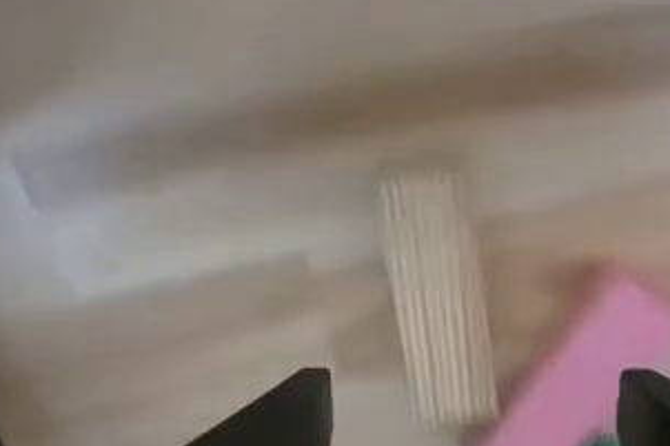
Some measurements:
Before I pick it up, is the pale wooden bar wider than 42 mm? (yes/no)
No.
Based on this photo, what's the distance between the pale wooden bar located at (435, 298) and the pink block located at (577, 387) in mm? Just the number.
49
